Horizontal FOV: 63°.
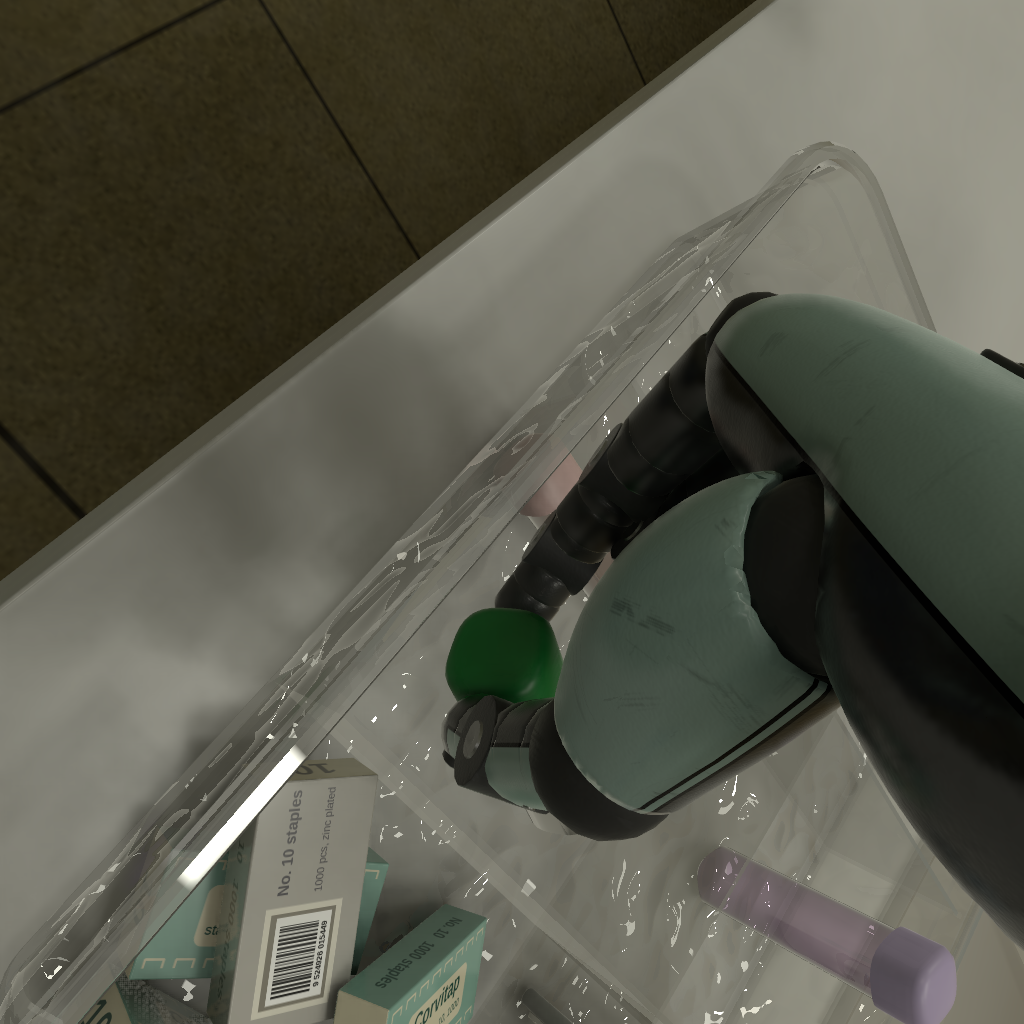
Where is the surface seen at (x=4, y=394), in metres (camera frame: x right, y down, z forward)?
(-0.488, -0.113, 0.806)

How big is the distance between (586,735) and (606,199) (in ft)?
0.63

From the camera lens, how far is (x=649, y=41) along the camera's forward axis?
4.146 feet

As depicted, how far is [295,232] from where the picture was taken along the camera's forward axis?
0.96 metres

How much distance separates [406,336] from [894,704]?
172mm

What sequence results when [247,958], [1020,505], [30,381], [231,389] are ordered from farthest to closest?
[231,389]
[30,381]
[247,958]
[1020,505]

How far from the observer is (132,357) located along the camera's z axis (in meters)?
0.87

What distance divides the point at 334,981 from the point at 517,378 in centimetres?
15.7

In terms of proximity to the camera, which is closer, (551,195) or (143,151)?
(551,195)

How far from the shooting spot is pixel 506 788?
13.6 cm

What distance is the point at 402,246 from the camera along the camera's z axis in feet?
3.43

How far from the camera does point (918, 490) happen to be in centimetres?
7.3

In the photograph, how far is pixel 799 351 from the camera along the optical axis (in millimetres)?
104

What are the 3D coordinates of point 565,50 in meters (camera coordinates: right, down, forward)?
(0.075, -0.646, 1.173)

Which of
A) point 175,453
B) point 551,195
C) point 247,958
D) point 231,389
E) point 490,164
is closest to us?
point 247,958

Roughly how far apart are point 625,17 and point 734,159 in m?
1.13

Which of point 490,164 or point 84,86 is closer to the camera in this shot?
point 84,86

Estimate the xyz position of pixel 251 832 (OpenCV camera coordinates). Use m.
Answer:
(-0.054, 0.066, 0.173)

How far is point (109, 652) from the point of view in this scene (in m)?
0.18

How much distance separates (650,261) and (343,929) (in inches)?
8.14

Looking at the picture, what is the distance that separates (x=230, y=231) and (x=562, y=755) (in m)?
0.93

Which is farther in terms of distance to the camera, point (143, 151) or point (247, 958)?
point (143, 151)

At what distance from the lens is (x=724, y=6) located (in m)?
1.35
